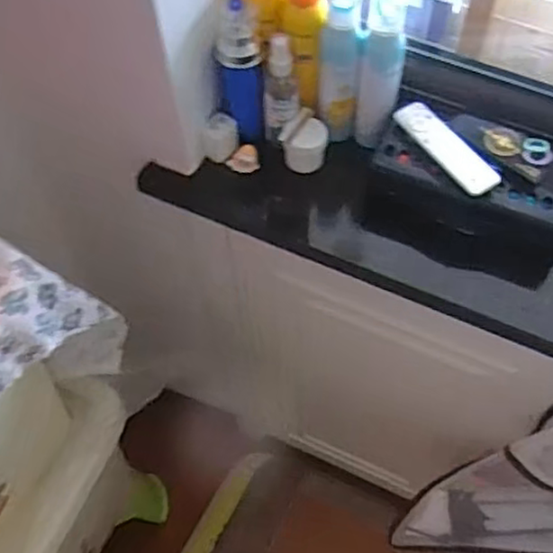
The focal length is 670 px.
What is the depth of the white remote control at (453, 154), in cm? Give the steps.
Opposite edges: (404, 105), (490, 191)
Physical span parallel to the image plane: about 12.8 cm
Span in the image = sqrt((490 - 404)^2 + (191 - 105)^2) = 122 px
Distance = focal length * physical span / span in the image = 670 * 12.8 / 122 = 70.3 cm
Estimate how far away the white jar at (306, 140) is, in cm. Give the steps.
Opposite edges: (303, 107), (303, 174)
Physical span parallel to the image plane: about 7.6 cm
Span in the image = 174 - 107 = 67 px
Distance = focal length * physical span / span in the image = 670 * 7.6 / 67 = 76.0 cm
